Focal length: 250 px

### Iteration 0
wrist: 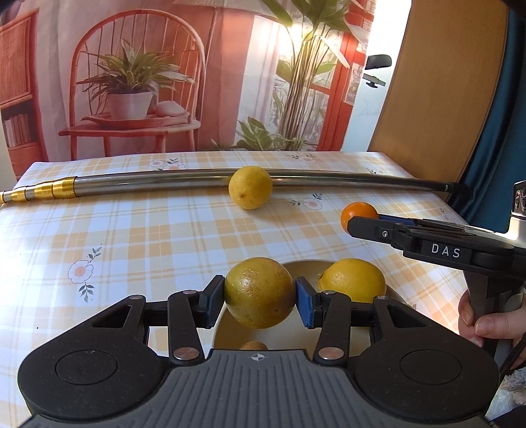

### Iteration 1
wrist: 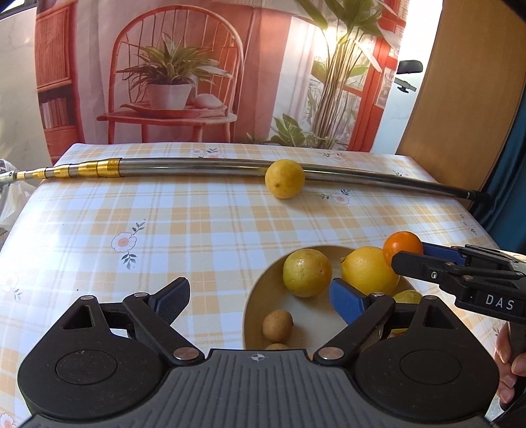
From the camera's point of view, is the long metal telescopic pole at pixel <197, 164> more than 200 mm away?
Yes.

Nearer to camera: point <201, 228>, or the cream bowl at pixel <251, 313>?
cream bowl at pixel <251, 313>

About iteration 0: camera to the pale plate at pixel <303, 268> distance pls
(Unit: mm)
232

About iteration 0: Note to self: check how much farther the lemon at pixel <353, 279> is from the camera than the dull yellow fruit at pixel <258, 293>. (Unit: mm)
70

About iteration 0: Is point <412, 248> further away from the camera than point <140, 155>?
No.

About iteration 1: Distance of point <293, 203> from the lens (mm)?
355

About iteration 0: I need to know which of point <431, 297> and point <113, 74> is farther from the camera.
point <113, 74>

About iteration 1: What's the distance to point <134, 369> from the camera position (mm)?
49

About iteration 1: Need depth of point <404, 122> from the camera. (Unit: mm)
1073

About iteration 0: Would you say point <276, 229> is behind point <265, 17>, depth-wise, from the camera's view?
No.

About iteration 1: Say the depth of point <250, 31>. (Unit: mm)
536

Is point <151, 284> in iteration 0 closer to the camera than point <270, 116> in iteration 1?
Yes.

